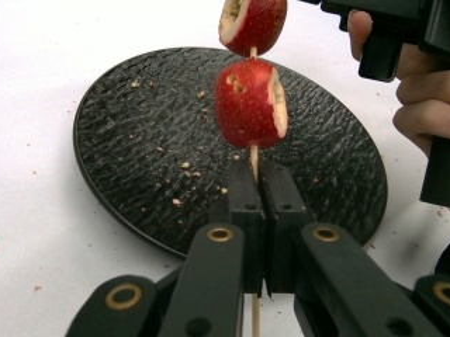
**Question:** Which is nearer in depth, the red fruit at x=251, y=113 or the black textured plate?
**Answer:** The red fruit

